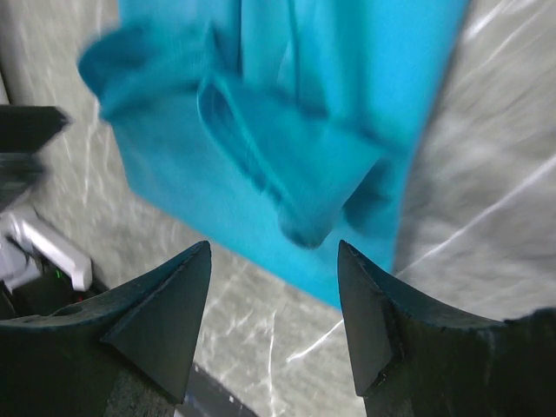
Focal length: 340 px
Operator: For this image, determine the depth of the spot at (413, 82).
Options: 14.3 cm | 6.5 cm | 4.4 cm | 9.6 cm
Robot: 14.3 cm
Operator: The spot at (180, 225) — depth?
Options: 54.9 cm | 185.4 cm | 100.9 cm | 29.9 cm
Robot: 29.9 cm
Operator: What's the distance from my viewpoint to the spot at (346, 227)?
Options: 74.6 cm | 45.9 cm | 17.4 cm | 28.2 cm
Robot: 17.4 cm
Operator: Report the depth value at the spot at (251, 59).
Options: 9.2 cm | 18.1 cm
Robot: 18.1 cm
